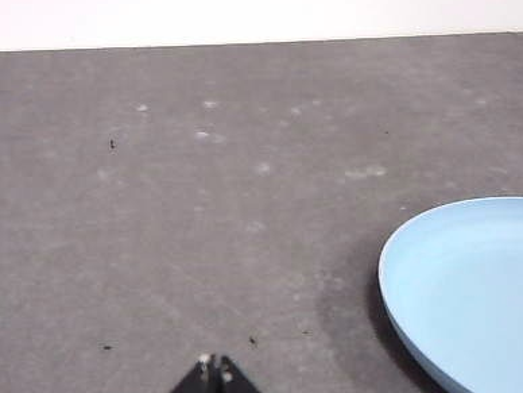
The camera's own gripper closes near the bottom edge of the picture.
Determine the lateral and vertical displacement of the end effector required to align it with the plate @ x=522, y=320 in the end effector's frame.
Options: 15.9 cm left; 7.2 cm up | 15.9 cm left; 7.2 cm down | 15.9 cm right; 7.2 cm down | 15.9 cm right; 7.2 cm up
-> 15.9 cm right; 7.2 cm down
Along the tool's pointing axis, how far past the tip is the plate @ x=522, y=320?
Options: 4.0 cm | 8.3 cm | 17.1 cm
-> 17.1 cm
